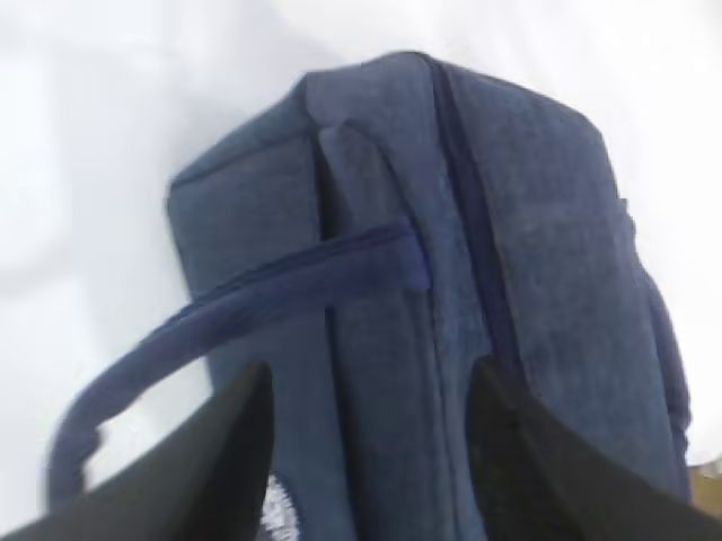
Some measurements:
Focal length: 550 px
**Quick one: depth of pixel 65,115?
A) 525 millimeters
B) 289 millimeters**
B

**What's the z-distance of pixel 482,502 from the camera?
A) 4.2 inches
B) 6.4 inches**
A

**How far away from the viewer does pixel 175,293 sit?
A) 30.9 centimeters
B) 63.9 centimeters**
A

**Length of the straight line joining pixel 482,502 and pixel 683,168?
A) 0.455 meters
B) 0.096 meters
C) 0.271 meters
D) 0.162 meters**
A

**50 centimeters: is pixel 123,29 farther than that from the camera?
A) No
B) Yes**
A

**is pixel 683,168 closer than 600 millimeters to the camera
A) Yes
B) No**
A

